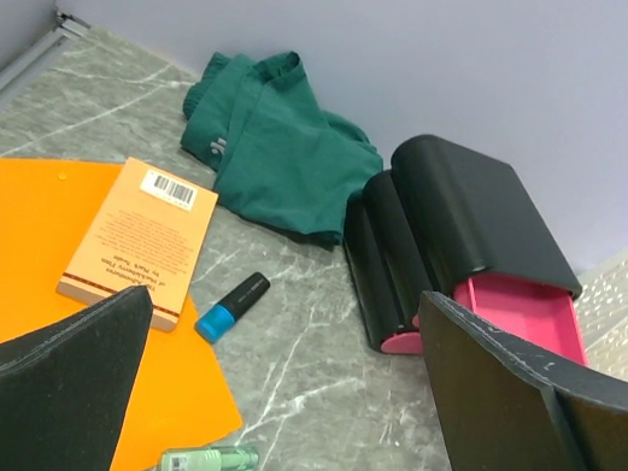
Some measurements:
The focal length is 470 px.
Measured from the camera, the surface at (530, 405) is 7.6 centimeters away.
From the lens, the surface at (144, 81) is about 64.0 centimeters away.
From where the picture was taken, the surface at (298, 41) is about 67.0 centimeters away.
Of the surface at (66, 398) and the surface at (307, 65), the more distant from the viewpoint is the surface at (307, 65).
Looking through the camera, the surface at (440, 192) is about 50.6 centimeters away.
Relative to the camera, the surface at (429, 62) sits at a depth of 67.3 centimeters.
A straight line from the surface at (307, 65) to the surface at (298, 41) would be 3.8 centimeters long.
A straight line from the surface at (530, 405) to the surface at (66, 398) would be 9.0 centimeters long.
